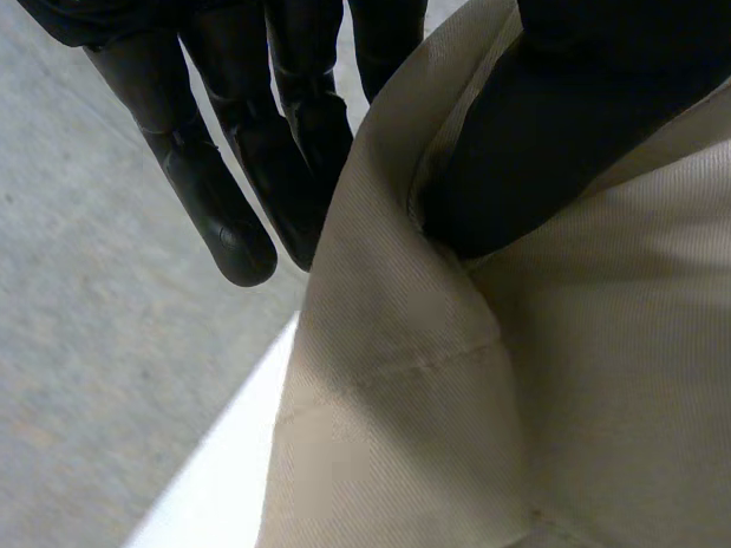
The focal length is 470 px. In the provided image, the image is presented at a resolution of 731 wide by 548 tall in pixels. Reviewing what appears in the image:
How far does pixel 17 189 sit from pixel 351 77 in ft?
1.38

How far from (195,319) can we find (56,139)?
241 millimetres

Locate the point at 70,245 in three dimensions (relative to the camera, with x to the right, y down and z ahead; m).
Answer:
(-0.316, -0.031, 0.496)

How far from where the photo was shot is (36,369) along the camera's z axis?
1.581 ft

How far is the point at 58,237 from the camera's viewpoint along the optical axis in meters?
0.49

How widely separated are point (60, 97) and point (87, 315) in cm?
23.6

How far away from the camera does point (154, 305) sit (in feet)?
1.74

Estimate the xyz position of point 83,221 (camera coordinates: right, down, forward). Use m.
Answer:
(-0.306, -0.057, 0.502)

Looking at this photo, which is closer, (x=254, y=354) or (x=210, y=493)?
(x=210, y=493)

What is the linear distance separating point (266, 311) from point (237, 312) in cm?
3.5

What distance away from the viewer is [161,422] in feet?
1.75

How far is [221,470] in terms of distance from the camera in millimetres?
438

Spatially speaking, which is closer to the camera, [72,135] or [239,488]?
[239,488]

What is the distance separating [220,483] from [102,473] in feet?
0.59

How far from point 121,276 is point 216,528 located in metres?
0.29

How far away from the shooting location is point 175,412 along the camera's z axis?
1.771ft

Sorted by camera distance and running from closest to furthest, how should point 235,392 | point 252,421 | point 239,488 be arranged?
1. point 239,488
2. point 252,421
3. point 235,392

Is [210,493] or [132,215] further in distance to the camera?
[132,215]

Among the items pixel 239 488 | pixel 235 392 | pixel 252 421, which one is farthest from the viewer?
pixel 235 392

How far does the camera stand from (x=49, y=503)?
0.48 metres

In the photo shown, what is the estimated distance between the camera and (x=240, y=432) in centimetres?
46.7

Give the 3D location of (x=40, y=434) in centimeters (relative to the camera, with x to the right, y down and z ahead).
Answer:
(-33.9, 16.7, 48.3)

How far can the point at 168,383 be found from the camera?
536 mm
